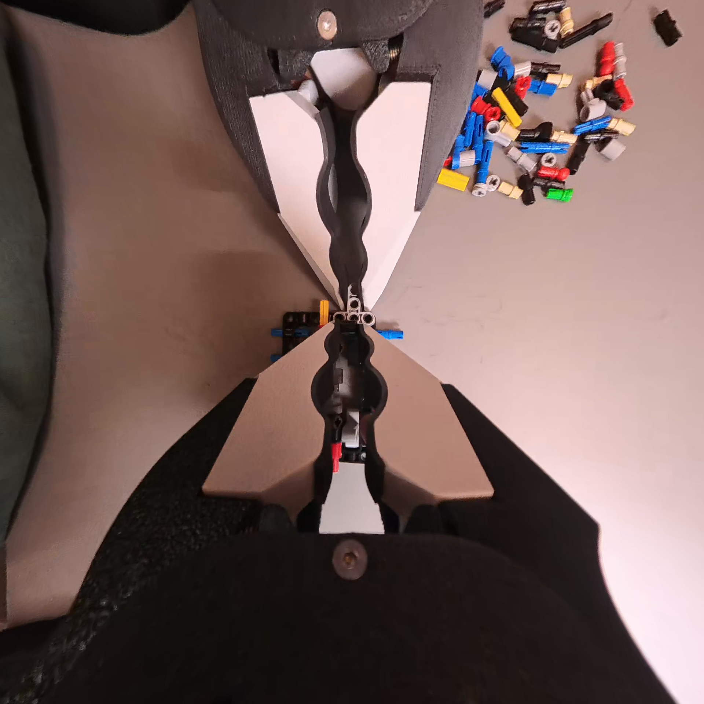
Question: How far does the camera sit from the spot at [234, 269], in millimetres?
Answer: approximately 190 millimetres

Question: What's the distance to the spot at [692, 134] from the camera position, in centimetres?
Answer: approximately 15.3 centimetres

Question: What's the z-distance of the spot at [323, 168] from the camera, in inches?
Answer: approximately 4.6 inches

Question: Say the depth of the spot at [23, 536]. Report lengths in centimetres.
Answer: approximately 22.0 centimetres

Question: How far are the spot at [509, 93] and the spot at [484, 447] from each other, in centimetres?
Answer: approximately 19.1 centimetres

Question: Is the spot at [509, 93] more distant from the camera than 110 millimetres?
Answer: yes

